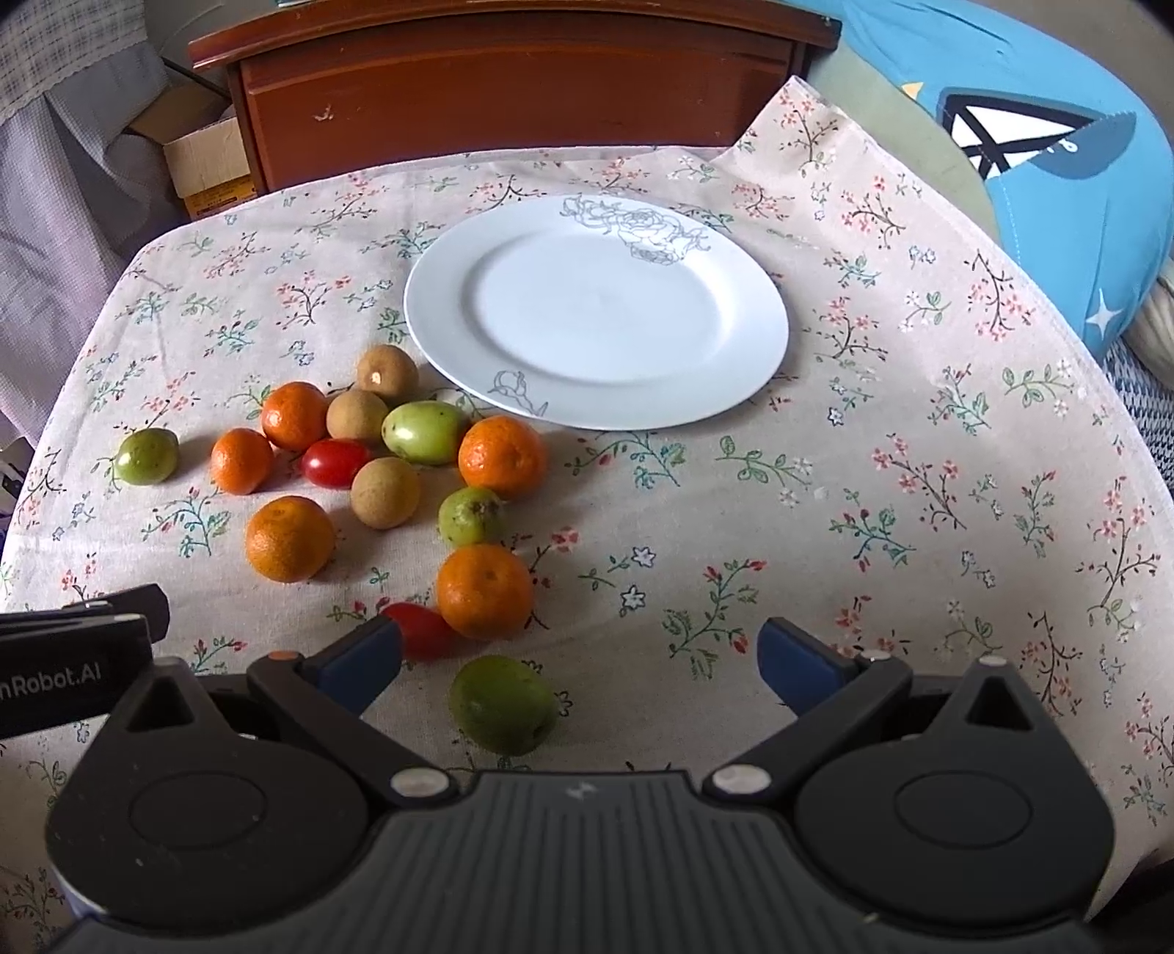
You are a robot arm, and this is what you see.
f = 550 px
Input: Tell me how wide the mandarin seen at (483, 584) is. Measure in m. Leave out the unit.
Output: 0.031
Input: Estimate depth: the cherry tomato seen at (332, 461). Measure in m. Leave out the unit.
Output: 0.202
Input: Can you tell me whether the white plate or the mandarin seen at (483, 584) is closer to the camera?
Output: mandarin
